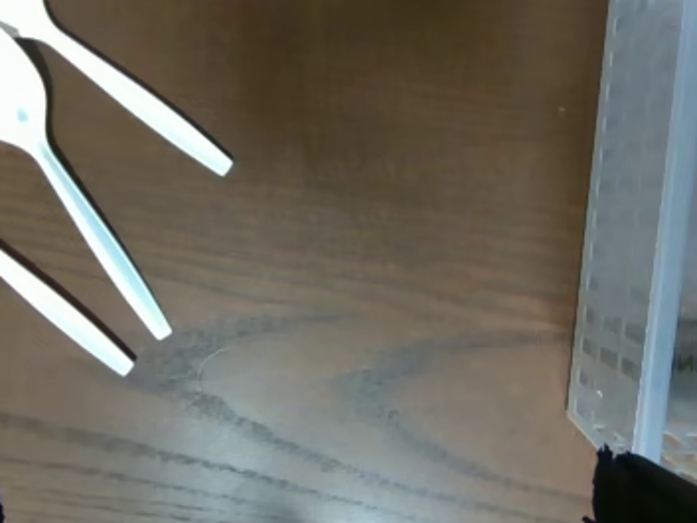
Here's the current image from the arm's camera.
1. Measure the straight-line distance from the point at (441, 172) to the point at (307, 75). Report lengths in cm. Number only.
7.3
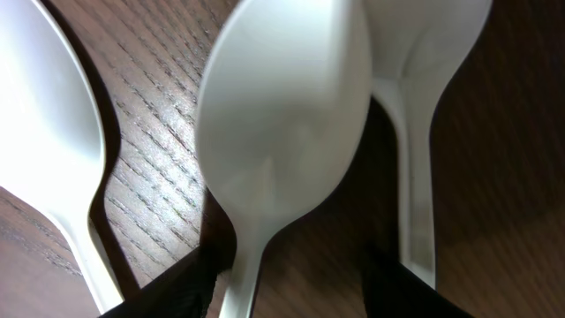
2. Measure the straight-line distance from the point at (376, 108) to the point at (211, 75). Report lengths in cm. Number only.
4.2
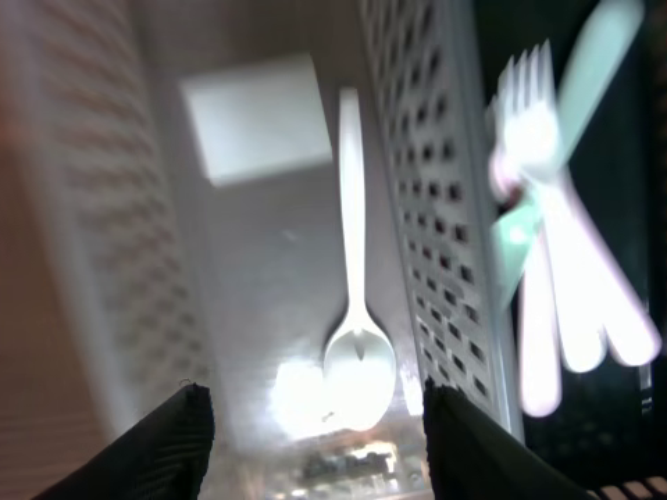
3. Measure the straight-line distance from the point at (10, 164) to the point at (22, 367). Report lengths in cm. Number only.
10.3
